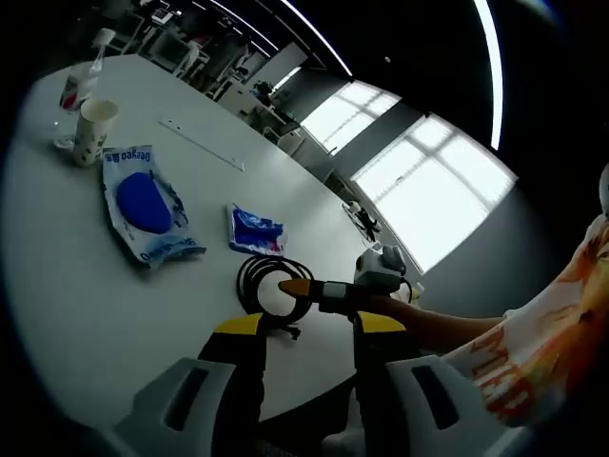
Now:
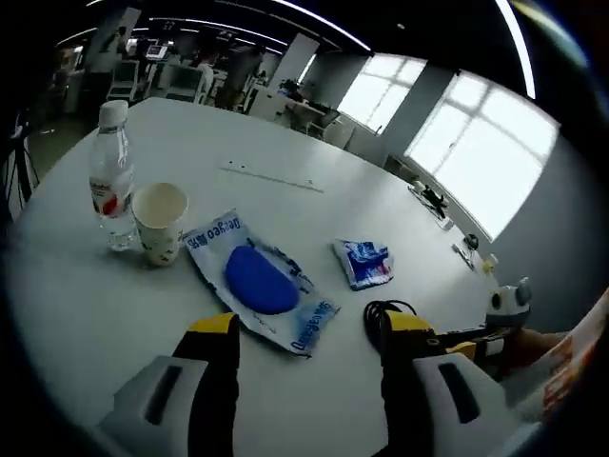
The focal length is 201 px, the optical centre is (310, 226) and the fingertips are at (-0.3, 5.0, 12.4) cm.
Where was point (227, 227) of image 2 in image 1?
[139, 156]
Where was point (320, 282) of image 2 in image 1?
[197, 226]
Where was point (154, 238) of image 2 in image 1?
[83, 133]
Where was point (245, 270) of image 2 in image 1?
[135, 189]
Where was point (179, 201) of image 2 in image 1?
[111, 111]
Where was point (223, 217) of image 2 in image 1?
[139, 147]
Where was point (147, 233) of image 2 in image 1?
[80, 128]
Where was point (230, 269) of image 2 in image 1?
[124, 184]
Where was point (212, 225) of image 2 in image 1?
[128, 149]
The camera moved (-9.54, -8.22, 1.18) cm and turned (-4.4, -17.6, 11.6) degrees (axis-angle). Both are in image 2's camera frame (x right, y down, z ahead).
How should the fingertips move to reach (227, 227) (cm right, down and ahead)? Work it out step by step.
Match in image 1: (139, 156)
Lens distortion: too large to triangulate
Estimated depth ≈ 27.3 cm
Right of the camera ≈ -12.0 cm
Down from the camera ≈ 0.1 cm
Offset = (right, down, depth) - fingertips = (-12.0, 0.1, 27.3) - (-0.3, 5.0, 12.4) = (-11.7, -4.9, 14.9) cm
Between the fingers? no
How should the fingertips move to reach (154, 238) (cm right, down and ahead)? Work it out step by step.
Match in image 1: (83, 133)
Lens distortion: too large to triangulate
Estimated depth ≈ 15.4 cm
Right of the camera ≈ -15.4 cm
Down from the camera ≈ 1.2 cm
Offset = (right, down, depth) - fingertips = (-15.4, 1.2, 15.4) - (-0.3, 5.0, 12.4) = (-15.1, -3.8, 3.0) cm
Between the fingers? no
